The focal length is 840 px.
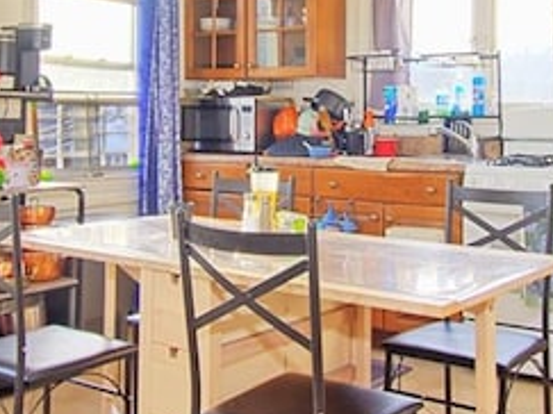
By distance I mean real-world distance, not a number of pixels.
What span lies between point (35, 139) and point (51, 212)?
569 millimetres

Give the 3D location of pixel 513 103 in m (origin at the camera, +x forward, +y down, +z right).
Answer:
(4.53, -0.56, 1.27)

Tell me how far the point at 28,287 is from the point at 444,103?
243cm

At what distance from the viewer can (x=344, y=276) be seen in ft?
6.98

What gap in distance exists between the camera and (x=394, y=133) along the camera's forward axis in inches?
188

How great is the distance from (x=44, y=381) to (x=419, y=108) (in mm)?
2940

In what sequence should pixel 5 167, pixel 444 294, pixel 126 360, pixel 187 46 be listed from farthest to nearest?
pixel 187 46
pixel 5 167
pixel 126 360
pixel 444 294

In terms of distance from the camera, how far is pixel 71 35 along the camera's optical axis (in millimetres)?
4489

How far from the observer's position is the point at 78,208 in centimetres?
402

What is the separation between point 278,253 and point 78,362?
0.86 metres

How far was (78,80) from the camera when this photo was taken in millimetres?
4563

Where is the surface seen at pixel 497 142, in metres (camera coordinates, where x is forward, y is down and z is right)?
(4.38, -0.34, 1.14)

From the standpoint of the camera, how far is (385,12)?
4.84 m

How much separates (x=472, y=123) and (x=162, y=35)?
179cm

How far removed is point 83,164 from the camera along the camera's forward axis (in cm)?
460

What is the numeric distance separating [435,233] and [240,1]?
1.90 metres

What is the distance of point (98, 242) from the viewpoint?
255 cm

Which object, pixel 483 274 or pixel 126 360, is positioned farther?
pixel 126 360

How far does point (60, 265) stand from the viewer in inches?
145

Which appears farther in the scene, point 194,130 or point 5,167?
point 194,130

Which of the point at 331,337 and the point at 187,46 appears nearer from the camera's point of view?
the point at 331,337

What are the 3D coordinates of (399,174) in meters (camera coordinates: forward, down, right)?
(4.14, -0.17, 0.60)

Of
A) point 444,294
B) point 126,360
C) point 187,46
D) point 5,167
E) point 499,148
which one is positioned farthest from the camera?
point 187,46
